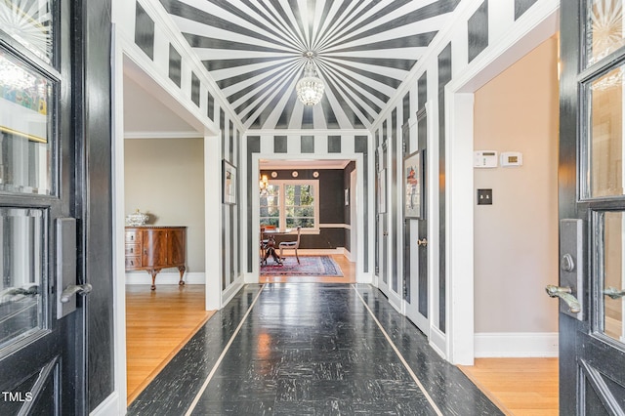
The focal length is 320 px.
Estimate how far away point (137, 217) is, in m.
5.000
